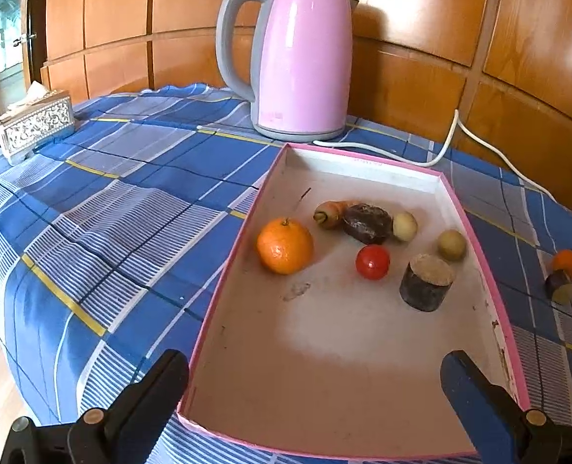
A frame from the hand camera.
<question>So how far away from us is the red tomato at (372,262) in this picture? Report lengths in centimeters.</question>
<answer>The camera is separated from the red tomato at (372,262) by 20.0 cm.</answer>
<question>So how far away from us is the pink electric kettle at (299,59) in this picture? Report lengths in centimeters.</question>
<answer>The camera is separated from the pink electric kettle at (299,59) by 33.7 cm.</answer>
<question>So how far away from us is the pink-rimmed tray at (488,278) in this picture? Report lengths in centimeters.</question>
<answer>The camera is separated from the pink-rimmed tray at (488,278) by 18.4 cm.</answer>
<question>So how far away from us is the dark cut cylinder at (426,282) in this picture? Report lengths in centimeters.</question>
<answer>The camera is separated from the dark cut cylinder at (426,282) by 17.7 cm.</answer>
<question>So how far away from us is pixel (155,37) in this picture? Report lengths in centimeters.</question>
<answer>The camera is separated from pixel (155,37) by 60.5 cm.</answer>
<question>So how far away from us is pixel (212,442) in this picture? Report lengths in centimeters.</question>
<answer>The camera is separated from pixel (212,442) by 12.5 cm.</answer>
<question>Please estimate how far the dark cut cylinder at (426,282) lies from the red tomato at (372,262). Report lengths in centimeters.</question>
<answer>The 3D distance between the dark cut cylinder at (426,282) and the red tomato at (372,262) comes to 4.0 cm.</answer>
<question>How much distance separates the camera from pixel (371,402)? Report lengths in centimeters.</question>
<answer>Pixel (371,402) appears at a camera distance of 14.0 cm.</answer>
